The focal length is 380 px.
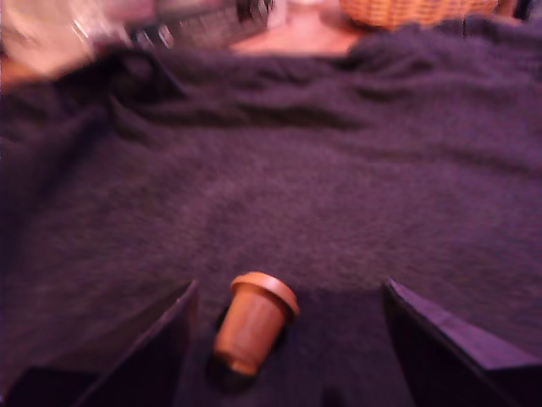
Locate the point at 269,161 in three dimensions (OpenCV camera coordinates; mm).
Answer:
(-3, -32, 265)

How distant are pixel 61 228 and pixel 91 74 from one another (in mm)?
123

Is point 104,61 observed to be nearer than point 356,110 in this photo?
Yes

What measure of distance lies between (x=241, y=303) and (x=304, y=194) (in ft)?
0.338

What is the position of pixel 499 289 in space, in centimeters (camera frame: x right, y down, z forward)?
(11.2, 4.1, 19.1)

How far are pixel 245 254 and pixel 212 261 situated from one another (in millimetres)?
17

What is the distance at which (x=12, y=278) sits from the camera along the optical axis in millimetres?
174

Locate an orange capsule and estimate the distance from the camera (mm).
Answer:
(255, 320), 148 mm

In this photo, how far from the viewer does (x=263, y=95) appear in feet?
1.017

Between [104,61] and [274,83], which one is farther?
[274,83]

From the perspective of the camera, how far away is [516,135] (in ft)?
0.975

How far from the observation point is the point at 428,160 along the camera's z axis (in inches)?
10.82

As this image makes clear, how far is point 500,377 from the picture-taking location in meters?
0.068

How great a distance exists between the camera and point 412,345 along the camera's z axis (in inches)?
4.04

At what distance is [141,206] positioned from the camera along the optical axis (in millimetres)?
219

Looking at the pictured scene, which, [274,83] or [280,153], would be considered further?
[274,83]

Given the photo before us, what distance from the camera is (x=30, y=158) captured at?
0.705 ft
